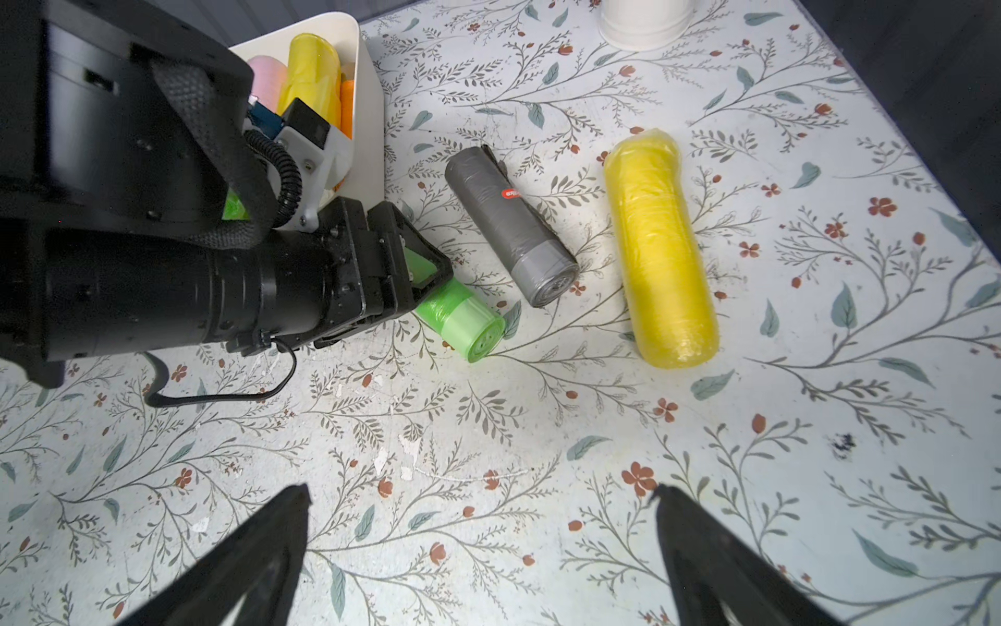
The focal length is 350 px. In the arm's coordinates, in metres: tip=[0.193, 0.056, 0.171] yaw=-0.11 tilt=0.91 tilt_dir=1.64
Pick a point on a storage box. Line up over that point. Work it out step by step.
Storage box: pixel (368, 136)
Going straight down, the gripper lands at: (539, 491)
Error right in the image ≈ -0.142 m
Error up in the image ≈ 0.283 m
Image right, in the arm's axes = (cos(yaw), sin(yaw)) = (cos(-0.11), sin(-0.11)) = (0.994, -0.110)
Image up, in the arm's axes = (-sin(yaw), cos(yaw)) = (0.110, 0.994)
Move = error right * image right + error up * image up = -0.142 * (0.994, -0.110) + 0.283 * (0.110, 0.994) = (-0.110, 0.297) m
Target = tip + move = (0.193, 0.056) + (-0.110, 0.297) = (0.083, 0.353) m
Distance to move = sqrt((-0.110)^2 + 0.297^2) = 0.317 m
Already lined up (within 0.02 m)? 0.317 >= 0.02, so no
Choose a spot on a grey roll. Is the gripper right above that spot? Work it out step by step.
Grey roll: pixel (509, 227)
Going straight down, the gripper lands at: (539, 491)
Error right in the image ≈ -0.011 m
Error up in the image ≈ 0.176 m
Image right, in the arm's axes = (cos(yaw), sin(yaw)) = (cos(-0.11), sin(-0.11)) = (0.994, -0.110)
Image up, in the arm's axes = (-sin(yaw), cos(yaw)) = (0.110, 0.994)
Move = error right * image right + error up * image up = -0.011 * (0.994, -0.110) + 0.176 * (0.110, 0.994) = (0.008, 0.176) m
Target = tip + move = (0.193, 0.056) + (0.008, 0.176) = (0.201, 0.232) m
Distance to move = sqrt(0.008^2 + 0.176^2) = 0.176 m
Lined up (within 0.02 m)? 0.176 >= 0.02, so no
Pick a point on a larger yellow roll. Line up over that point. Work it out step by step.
Larger yellow roll: pixel (661, 254)
Going straight down, the gripper lands at: (539, 491)
Error right in the image ≈ 0.093 m
Error up in the image ≈ 0.136 m
Image right, in the arm's axes = (cos(yaw), sin(yaw)) = (cos(-0.11), sin(-0.11)) = (0.994, -0.110)
Image up, in the arm's axes = (-sin(yaw), cos(yaw)) = (0.110, 0.994)
Move = error right * image right + error up * image up = 0.093 * (0.994, -0.110) + 0.136 * (0.110, 0.994) = (0.107, 0.125) m
Target = tip + move = (0.193, 0.056) + (0.107, 0.125) = (0.300, 0.181) m
Distance to move = sqrt(0.107^2 + 0.125^2) = 0.165 m
Already lined up (within 0.02 m)? 0.165 >= 0.02, so no
